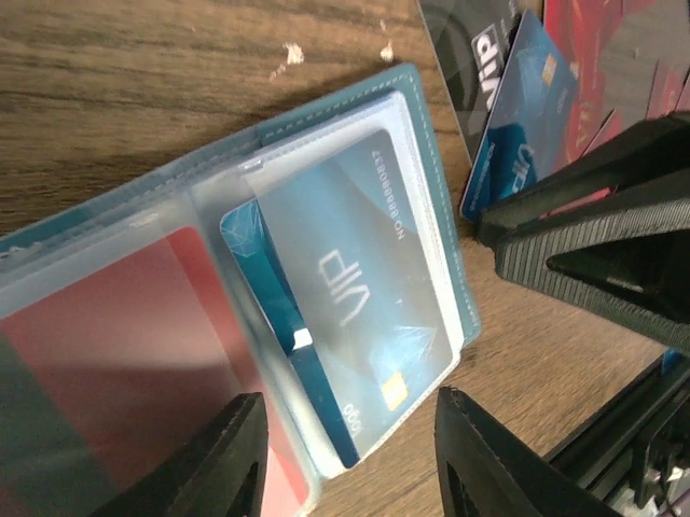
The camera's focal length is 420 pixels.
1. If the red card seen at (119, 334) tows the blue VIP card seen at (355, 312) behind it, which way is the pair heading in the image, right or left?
left
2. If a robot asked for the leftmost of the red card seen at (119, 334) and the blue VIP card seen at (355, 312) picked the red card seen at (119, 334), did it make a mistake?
no
